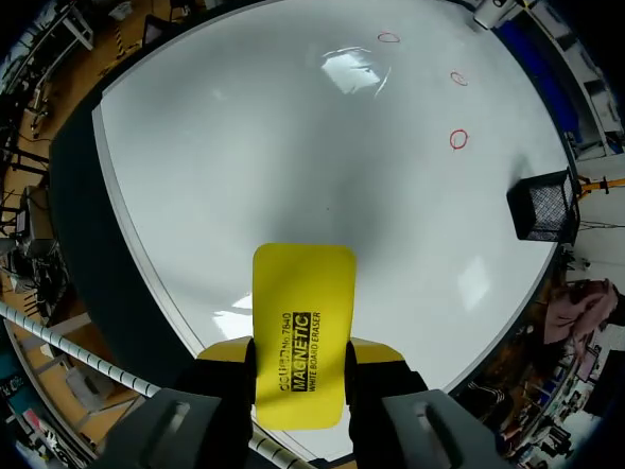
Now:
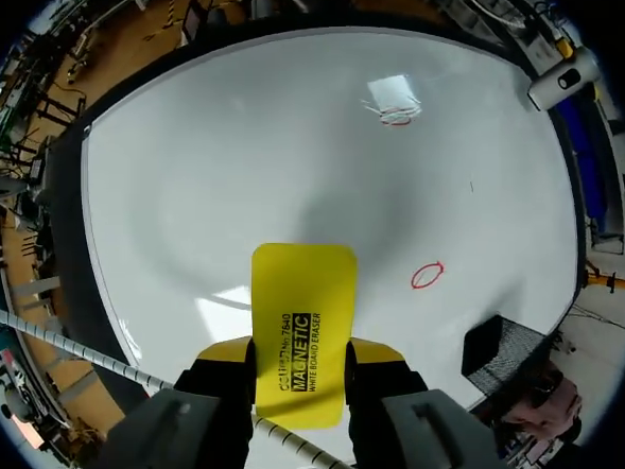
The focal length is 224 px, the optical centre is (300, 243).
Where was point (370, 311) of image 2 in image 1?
[433, 168]
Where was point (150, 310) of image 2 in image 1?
[205, 230]
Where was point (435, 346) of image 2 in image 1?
[490, 204]
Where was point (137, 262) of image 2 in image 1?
[183, 179]
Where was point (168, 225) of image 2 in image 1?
[221, 129]
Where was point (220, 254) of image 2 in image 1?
[287, 137]
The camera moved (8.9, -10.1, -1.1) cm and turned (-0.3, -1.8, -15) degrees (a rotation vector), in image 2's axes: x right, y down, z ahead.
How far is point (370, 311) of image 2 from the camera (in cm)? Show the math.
Same point in image 1: (433, 168)
Lens distortion: too large to triangulate
Estimated depth: about 19.3 cm
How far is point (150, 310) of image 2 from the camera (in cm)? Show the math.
Same point in image 1: (205, 230)
Lens distortion: too large to triangulate
Estimated depth: about 18.8 cm
